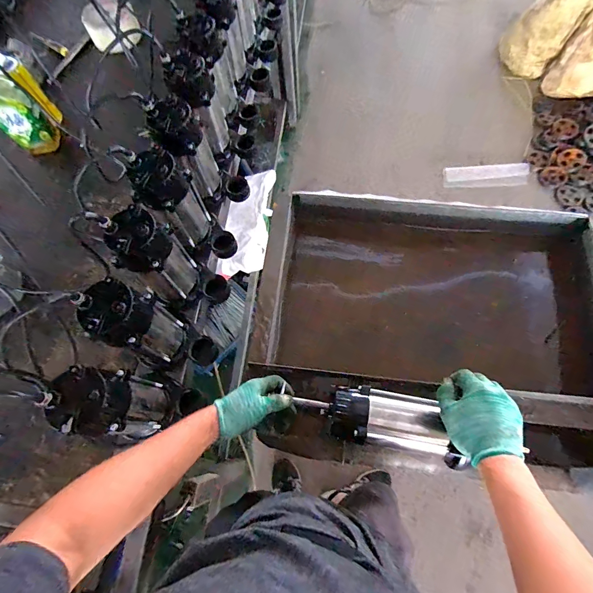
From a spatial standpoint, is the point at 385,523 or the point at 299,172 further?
the point at 299,172

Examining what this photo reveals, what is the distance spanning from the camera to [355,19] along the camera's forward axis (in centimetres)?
216.5

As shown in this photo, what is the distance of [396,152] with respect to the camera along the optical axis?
1.89m

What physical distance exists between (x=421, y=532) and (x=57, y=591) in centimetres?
141.4

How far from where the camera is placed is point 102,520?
40.9 centimetres

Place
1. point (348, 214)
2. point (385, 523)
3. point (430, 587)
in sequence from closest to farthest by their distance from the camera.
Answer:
point (385, 523) → point (348, 214) → point (430, 587)

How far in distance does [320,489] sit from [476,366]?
2.529 ft

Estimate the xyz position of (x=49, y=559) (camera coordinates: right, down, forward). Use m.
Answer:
(-0.241, 0.257, 0.340)

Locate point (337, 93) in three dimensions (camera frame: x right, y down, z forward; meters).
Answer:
(0.252, -1.241, 2.124)

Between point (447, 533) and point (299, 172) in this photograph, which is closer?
point (447, 533)

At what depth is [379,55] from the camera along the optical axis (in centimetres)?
224.1

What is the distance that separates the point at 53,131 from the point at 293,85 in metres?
1.21

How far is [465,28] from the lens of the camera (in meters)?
2.17

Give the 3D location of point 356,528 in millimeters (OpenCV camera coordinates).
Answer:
(84, 326, 489)

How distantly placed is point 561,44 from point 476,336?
1759mm

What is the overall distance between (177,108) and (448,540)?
5.382 feet

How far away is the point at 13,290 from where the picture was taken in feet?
2.37

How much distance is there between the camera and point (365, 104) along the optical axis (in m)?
2.09

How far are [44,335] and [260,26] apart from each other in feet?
3.44

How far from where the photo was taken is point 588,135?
5.476ft

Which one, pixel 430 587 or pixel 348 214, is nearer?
pixel 348 214

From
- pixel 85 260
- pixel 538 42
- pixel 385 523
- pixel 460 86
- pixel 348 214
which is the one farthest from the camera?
pixel 460 86

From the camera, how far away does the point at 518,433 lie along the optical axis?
0.47 meters
